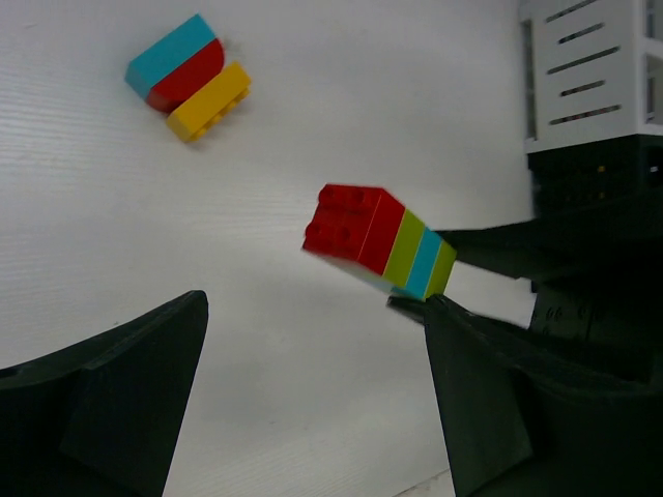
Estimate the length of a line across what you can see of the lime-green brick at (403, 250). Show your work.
True size ≈ 3.1 cm
Opposite edges: (393, 283), (415, 217)
Size in the image = √((415 − 393)² + (283 − 217)²) = 70 px
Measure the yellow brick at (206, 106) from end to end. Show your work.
True size ≈ 6.7 cm
Opposite edges: (176, 134), (244, 72)
Size in the image = √((244 − 176)² + (134 − 72)²) = 92 px
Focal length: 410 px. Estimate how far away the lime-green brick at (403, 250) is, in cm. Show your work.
Distance = focal length × true size ÷ size in the image = 410 × 3.1 ÷ 70 = 18.2 cm
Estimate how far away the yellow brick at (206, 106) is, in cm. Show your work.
Distance = focal length × true size ÷ size in the image = 410 × 6.7 ÷ 92 = 29.9 cm
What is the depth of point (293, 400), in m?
0.360
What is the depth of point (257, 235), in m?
0.338
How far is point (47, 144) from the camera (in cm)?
25.9
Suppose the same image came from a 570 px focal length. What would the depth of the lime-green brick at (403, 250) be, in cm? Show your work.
Distance = focal length × true size ÷ size in the image = 570 × 3.1 ÷ 70 = 25.2 cm
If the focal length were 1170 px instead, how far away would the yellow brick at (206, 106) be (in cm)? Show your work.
Distance = focal length × true size ÷ size in the image = 1170 × 6.7 ÷ 92 = 85.2 cm
